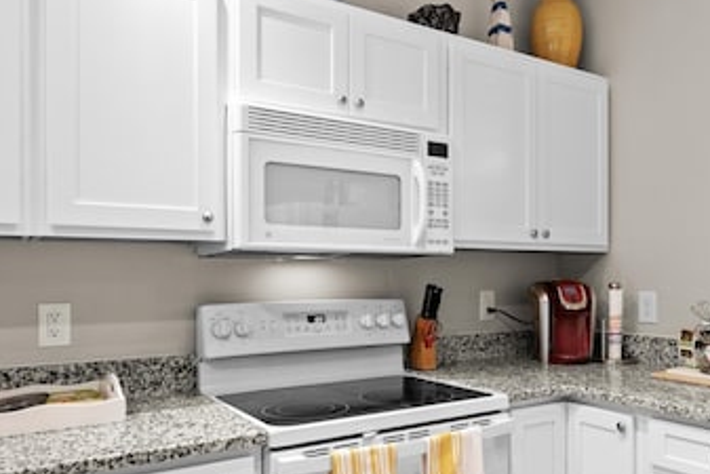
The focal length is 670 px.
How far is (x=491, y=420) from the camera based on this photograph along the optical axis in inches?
73.9

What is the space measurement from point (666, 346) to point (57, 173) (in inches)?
84.2

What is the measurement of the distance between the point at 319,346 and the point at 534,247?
93 cm

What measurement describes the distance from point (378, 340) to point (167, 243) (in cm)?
79

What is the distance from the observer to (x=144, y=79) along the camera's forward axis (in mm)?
1843

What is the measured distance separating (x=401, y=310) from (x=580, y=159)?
99 centimetres

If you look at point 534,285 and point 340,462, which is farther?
point 534,285

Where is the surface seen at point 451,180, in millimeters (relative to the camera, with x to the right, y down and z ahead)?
(341, -194, 2303)

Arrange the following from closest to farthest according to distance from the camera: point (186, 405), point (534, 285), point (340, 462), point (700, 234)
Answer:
point (340, 462) < point (186, 405) < point (700, 234) < point (534, 285)

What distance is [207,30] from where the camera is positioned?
75.9 inches

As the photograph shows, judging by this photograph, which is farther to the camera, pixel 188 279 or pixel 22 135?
pixel 188 279

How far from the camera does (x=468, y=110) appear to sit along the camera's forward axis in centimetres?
240

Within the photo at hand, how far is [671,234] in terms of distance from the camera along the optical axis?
8.23ft

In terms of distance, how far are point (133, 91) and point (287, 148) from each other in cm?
43

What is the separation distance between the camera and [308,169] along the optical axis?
204 cm

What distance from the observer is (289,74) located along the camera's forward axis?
204 cm

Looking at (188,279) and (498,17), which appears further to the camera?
(498,17)

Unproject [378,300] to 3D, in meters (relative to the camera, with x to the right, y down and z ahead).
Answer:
(0.09, 0.23, 2.44)

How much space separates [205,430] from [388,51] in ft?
4.36

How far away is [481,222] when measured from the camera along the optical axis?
7.90ft

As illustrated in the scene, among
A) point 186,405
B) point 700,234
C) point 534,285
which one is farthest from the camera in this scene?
point 534,285

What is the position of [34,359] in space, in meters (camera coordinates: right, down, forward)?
(-0.89, 0.35, 1.94)

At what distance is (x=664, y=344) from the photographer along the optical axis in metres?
2.47
